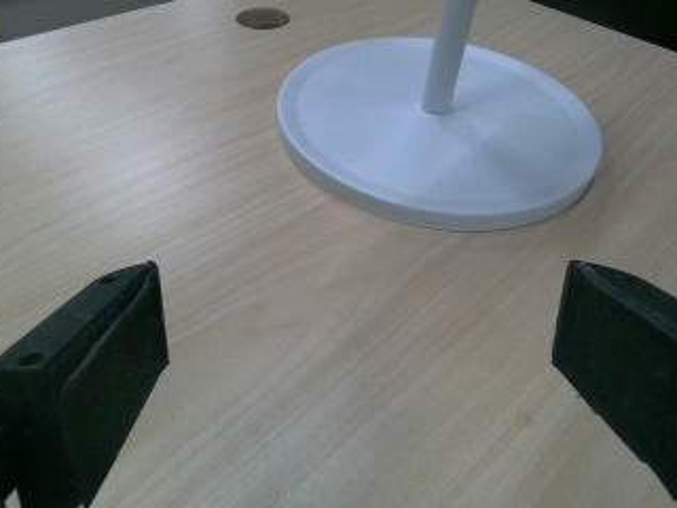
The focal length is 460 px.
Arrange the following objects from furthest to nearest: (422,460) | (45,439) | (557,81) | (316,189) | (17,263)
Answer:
(557,81), (316,189), (17,263), (422,460), (45,439)

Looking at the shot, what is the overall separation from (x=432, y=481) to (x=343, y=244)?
116 mm

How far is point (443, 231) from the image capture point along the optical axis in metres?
0.247

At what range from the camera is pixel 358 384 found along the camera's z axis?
0.186 meters

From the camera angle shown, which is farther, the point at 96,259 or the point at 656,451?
the point at 96,259

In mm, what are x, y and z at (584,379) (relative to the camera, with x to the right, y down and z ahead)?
(47, 24, 89)

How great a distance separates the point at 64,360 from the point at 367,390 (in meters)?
0.139

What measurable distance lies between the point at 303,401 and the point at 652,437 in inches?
4.97

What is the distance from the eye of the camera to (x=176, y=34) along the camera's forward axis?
1.267 feet

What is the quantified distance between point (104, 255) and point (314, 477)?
0.475 feet

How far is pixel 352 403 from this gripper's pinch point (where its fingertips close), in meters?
0.084

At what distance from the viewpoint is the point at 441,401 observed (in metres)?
0.184

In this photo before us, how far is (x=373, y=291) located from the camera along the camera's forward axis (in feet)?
0.714

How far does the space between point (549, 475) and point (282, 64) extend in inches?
12.71

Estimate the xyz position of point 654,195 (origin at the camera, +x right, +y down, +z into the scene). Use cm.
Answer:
(18.7, -3.4, 28.0)

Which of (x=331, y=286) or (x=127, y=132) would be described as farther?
(x=127, y=132)

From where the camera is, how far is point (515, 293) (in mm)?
223

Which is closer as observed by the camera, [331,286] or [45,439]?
[45,439]

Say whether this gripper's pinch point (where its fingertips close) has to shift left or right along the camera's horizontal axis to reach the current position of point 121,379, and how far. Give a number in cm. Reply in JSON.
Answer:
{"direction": "left", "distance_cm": 4.0}

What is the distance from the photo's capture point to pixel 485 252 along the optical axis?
0.239 meters

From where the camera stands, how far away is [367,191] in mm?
246

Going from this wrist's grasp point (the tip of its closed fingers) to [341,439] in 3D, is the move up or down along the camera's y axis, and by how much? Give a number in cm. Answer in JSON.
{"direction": "down", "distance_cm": 6.1}

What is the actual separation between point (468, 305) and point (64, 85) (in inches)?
12.41

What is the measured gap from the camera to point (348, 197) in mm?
253

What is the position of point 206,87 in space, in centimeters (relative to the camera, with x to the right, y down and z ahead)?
(-9.7, -12.1, 33.0)

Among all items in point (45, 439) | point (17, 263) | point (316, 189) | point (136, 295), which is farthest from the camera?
point (316, 189)

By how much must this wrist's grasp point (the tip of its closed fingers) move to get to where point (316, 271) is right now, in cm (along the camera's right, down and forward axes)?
(-1.5, 0.1, 10.9)
